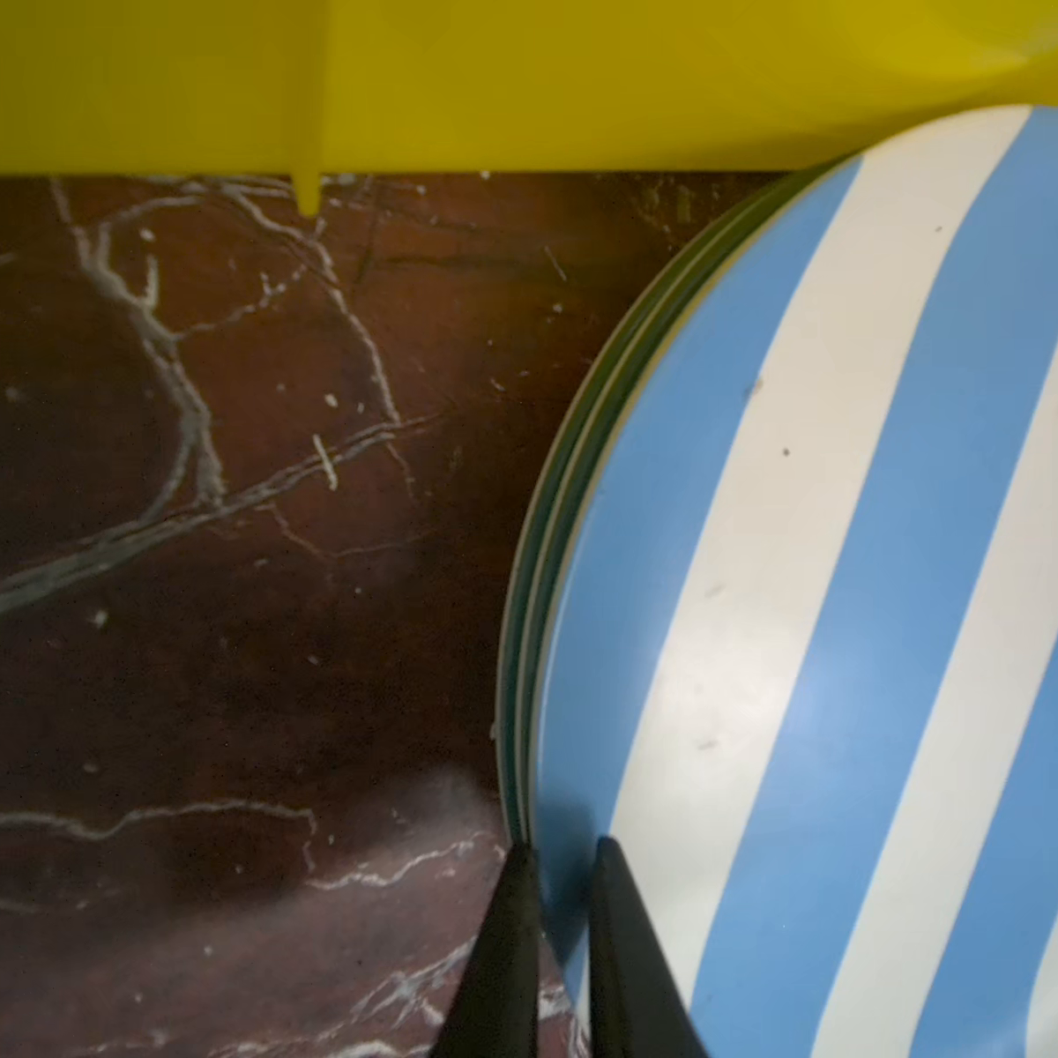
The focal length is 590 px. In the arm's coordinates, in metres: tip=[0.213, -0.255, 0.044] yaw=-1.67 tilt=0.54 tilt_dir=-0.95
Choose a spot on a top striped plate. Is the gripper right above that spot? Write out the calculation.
Top striped plate: pixel (908, 596)
Where the gripper would land: (488, 766)
Gap right in the image ≈ 0.075 m
Gap up in the image ≈ 0.035 m
Image right, in the arm's axes = (cos(yaw), sin(yaw)) = (cos(-1.67), sin(-1.67)) = (-0.099, -0.995)
Image up, in the arm's axes = (-sin(yaw), cos(yaw)) = (0.995, -0.099)
Move = gap right × image right + gap up × image up = 0.075 × (-0.099, -0.995) + 0.035 × (0.995, -0.099) = (0.027, -0.078) m
New position = tip + move = (0.213, -0.255) + (0.027, -0.078) = (0.240, -0.333) m
Length of the move = √(0.027² + (-0.078)²) = 0.083 m
Lined up (within 0.02 m)? 0.083 ≥ 0.02, so no
